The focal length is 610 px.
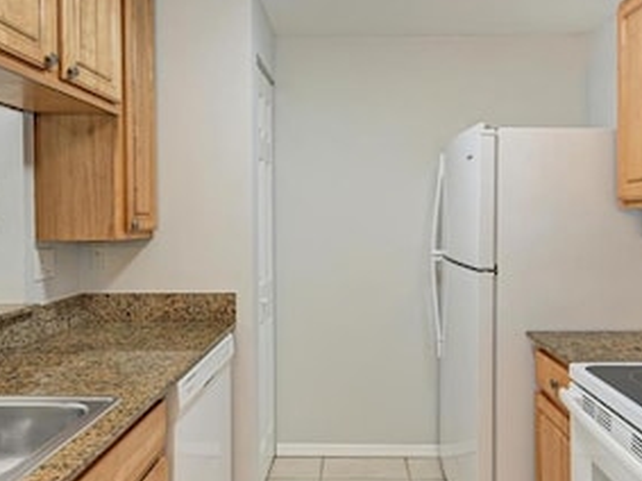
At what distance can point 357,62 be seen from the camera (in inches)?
126

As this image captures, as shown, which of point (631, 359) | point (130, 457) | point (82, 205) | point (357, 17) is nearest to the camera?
point (130, 457)

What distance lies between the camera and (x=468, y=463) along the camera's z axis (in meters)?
2.45

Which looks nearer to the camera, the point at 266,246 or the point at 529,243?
the point at 529,243

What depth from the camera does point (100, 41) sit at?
1.97 m

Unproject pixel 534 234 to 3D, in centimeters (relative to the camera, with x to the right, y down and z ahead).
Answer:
(80, -3, 223)

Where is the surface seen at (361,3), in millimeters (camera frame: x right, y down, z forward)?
(190, -1068, 2658)

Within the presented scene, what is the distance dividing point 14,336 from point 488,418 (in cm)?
170

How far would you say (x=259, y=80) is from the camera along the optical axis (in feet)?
9.08

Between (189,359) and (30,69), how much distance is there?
937 millimetres

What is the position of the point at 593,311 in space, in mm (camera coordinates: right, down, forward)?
(1033, 265, 2254)

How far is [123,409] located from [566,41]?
9.34 feet

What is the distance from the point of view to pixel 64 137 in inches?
87.8

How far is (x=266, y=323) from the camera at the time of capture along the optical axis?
2.97 meters

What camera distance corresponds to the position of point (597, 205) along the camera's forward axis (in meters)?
2.22

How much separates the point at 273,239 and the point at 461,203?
1.14 meters

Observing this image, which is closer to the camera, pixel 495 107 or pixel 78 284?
pixel 78 284

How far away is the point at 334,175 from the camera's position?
3.26 metres

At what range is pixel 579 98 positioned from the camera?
3139mm

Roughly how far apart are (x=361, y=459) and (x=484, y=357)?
1.30 meters

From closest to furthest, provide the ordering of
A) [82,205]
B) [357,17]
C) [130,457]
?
[130,457]
[82,205]
[357,17]

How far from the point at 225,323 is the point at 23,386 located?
3.15ft

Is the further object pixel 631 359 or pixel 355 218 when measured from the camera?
pixel 355 218
